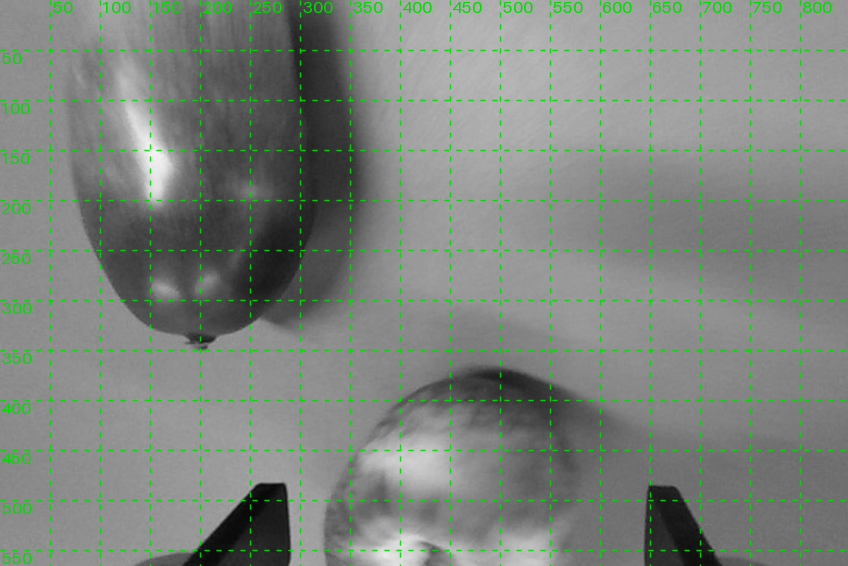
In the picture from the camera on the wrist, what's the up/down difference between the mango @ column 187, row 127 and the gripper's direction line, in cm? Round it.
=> up 10 centimetres
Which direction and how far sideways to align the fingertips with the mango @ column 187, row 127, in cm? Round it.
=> left 7 centimetres
